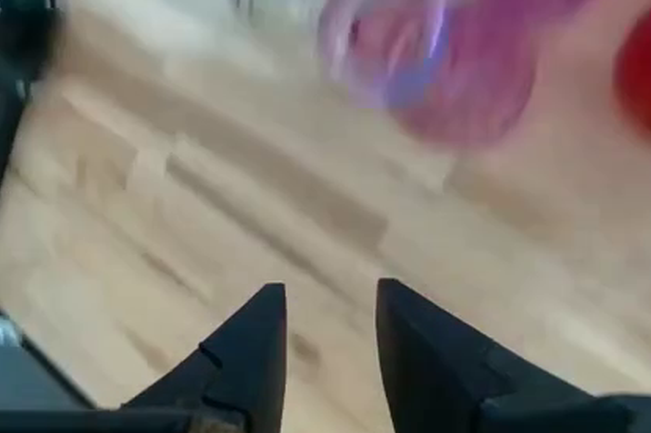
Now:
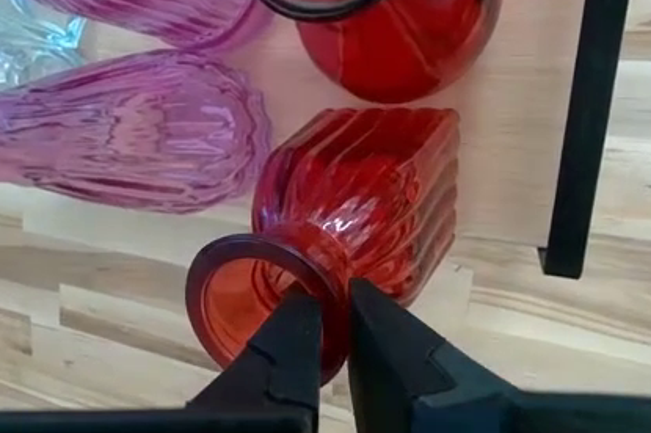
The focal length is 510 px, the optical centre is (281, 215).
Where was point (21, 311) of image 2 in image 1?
[130, 141]
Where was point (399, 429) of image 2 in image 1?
on the gripper
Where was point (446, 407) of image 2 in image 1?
on the gripper
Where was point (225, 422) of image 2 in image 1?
on the gripper
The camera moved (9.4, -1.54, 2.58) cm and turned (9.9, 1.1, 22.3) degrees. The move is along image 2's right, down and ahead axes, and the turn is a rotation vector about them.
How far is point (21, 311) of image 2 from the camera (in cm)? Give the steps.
In image 1: (130, 141)
Lens distortion: small
Corrected for the turn = (130, 141) rotated by (-9.9, -1.1, -22.3) degrees = (120, 292)
Shift in x = 120 - 21 = 99 px
Pixels from centre = 120 - 281 = -161 px
Depth = (focal length * move right - pixels from centre * move ahead) / shift = (510 * 9.4 - (-161) * 2.58) / 99 = (4794 - (-415.38)) / 99 = 5209.38 / 99 = 52.6 cm
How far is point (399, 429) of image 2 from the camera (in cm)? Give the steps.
In image 1: it moves with the camera, so can't triangulate
Depth by eye: about 6.4 cm
